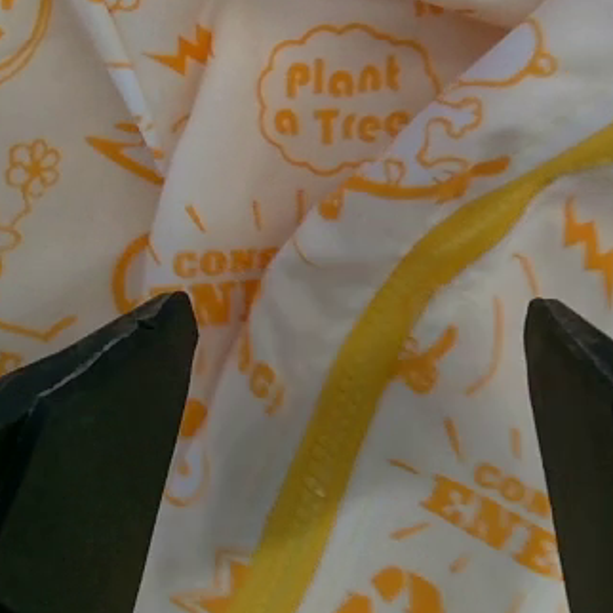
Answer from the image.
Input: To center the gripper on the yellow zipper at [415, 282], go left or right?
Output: Pretty sure it's right.
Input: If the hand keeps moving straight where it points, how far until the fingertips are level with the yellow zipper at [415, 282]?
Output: 1.4 cm ahead.
